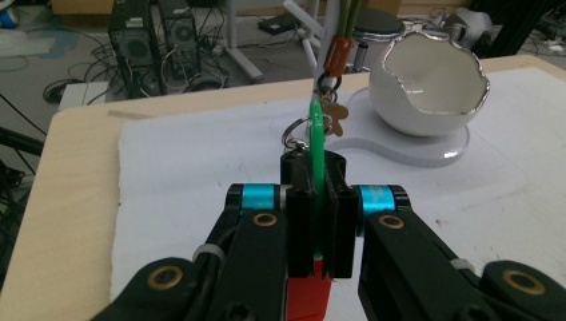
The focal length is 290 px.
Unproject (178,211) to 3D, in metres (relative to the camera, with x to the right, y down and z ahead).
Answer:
(-0.103, 0.051, 0.285)

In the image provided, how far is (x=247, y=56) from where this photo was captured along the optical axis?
75.27 inches

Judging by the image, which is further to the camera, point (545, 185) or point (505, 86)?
point (505, 86)

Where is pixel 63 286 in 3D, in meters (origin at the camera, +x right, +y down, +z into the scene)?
(-0.187, 0.107, 0.245)

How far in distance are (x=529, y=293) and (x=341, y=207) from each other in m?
0.041

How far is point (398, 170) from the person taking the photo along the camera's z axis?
351mm

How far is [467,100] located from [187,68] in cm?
154.0

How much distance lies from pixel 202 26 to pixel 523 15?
6.110 feet

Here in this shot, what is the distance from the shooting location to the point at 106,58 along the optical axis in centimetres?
177.4

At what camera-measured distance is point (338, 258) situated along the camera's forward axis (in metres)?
0.083

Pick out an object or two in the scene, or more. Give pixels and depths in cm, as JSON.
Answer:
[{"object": "flat green plastic key tag", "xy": [318, 142], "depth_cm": 9.5}]

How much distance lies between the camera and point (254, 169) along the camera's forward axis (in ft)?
1.092

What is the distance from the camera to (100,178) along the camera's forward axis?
329mm

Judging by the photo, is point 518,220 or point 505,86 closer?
point 518,220

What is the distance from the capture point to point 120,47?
1290mm

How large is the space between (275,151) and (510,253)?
0.867 feet

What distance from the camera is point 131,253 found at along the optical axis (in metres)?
0.252

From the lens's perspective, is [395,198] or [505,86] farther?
[505,86]
